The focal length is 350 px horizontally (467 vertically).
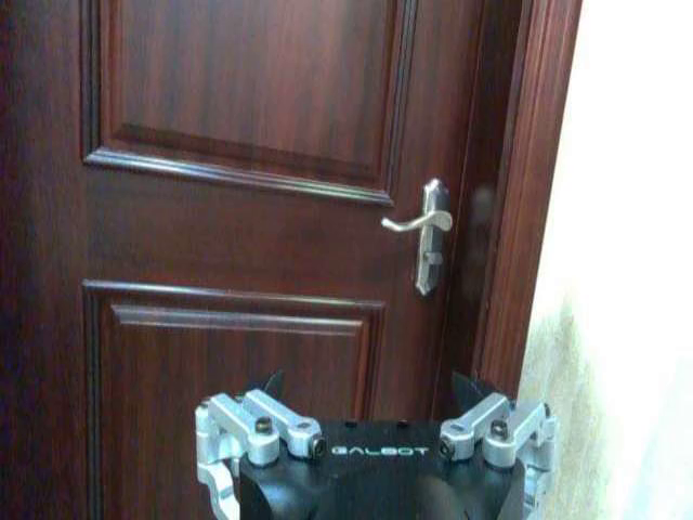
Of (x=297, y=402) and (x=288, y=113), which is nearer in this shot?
(x=288, y=113)

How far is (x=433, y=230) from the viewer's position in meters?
0.593

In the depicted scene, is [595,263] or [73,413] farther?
[595,263]

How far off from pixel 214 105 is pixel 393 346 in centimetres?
40.9

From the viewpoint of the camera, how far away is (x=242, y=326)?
0.563 m

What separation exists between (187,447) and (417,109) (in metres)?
0.561

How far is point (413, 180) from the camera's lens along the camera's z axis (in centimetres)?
58.9

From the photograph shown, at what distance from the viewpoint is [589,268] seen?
1.908ft

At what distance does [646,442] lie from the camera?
0.678m

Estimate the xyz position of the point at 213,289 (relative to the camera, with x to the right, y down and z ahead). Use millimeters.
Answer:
(-213, 30, 545)

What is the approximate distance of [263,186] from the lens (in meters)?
0.537

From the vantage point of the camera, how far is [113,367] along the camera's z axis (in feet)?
1.747

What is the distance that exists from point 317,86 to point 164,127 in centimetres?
22.5

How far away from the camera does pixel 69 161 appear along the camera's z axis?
478 mm

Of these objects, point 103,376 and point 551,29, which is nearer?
point 551,29

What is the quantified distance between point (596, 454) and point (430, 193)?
1.587ft

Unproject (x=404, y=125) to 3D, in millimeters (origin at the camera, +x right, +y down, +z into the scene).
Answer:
(86, -169, 572)

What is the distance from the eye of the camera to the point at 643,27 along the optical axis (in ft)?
1.751

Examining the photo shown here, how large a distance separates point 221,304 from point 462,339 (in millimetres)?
393

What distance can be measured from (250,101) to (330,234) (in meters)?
0.191

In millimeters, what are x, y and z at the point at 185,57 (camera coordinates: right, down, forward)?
(-231, -216, 490)
